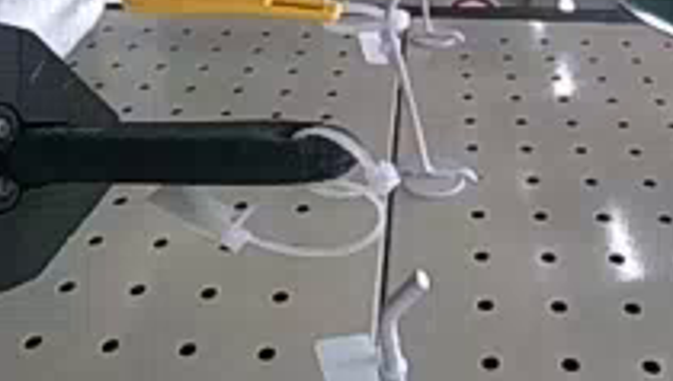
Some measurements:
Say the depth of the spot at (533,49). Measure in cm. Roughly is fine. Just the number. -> 47
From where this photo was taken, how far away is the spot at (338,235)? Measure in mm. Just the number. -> 316
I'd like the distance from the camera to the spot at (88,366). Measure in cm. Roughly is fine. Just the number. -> 26
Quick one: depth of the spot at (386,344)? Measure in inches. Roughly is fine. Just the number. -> 6
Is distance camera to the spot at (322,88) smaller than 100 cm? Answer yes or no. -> yes
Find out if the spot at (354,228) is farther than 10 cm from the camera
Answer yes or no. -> yes
